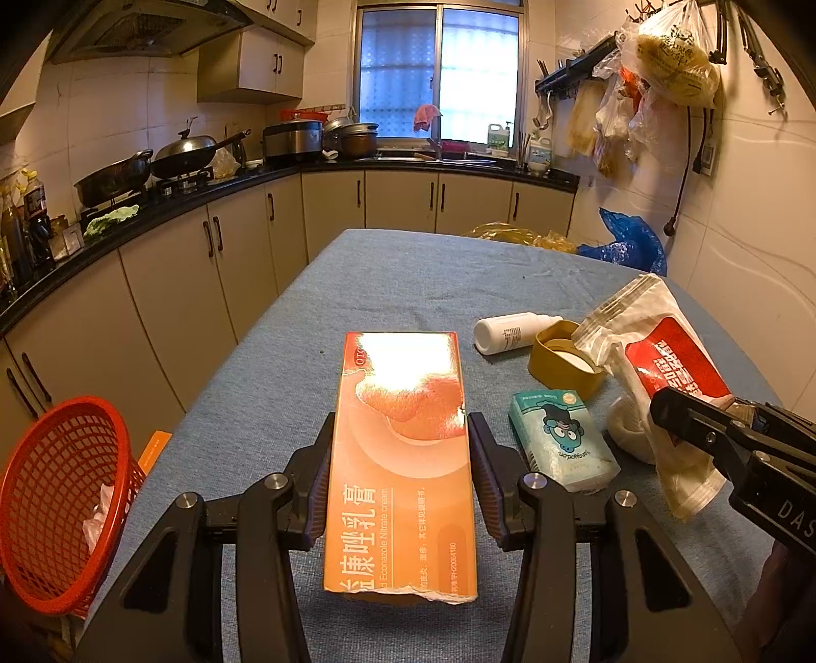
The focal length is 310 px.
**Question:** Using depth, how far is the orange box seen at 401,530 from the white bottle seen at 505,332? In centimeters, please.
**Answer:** Looks like 19.9cm.

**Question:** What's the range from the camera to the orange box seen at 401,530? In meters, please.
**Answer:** The camera is 0.079m from the orange box seen at 401,530.

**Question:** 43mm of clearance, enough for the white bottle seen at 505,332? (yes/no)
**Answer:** Yes

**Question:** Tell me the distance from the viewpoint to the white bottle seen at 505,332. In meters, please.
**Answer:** The white bottle seen at 505,332 sits about 0.249m away.

